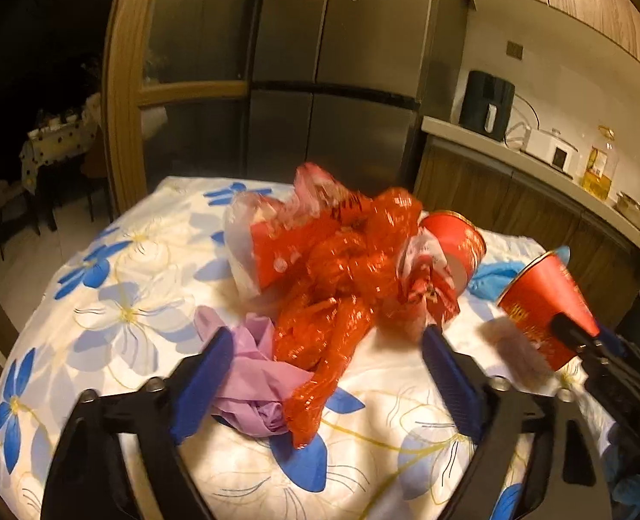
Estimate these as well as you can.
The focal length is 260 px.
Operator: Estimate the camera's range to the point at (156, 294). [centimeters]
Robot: The camera is 18.5 cm from the point at (156, 294).
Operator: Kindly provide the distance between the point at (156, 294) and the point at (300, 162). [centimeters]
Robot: It comes to 86.6 cm.
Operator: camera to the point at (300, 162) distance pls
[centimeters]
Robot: 95.4 cm, roughly.
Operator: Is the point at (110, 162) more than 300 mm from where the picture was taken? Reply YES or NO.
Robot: YES
